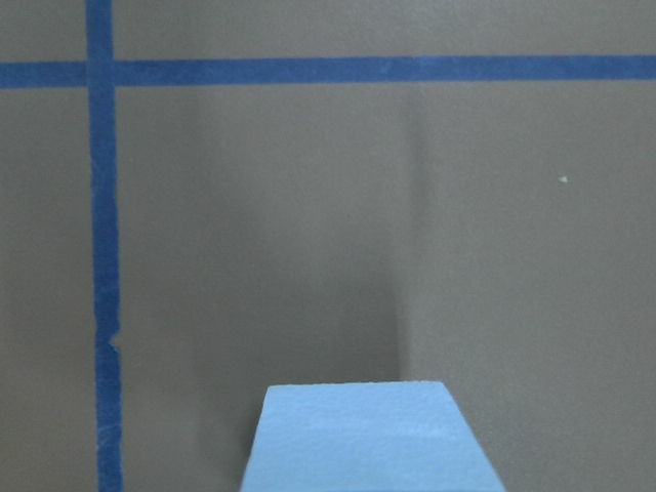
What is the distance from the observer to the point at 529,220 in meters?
0.184

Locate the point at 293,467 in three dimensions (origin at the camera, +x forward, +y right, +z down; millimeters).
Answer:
(113, -8, 52)

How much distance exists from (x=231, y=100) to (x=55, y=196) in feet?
0.243

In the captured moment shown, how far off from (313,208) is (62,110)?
0.100 m

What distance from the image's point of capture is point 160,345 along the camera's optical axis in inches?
7.08

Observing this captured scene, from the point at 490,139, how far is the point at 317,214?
7.2cm

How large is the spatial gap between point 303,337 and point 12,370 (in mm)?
110

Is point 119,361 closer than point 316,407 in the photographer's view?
No

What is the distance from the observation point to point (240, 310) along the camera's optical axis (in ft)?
0.592

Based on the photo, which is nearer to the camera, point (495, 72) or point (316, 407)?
point (316, 407)

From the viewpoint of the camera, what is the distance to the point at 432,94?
0.181 metres

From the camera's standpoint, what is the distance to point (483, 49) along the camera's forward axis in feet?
0.594

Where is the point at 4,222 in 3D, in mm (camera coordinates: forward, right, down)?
(176, -120, -9)

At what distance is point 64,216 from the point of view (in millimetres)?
177

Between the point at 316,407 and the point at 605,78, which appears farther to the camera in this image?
the point at 605,78

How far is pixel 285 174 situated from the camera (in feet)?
0.589

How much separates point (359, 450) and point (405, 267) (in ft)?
0.260

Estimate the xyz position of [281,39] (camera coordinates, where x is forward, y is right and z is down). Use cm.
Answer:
(17.8, -1.7, -7.8)

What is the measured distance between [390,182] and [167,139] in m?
0.085

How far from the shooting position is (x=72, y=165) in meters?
0.176

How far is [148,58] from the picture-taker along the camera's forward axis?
17.6 centimetres
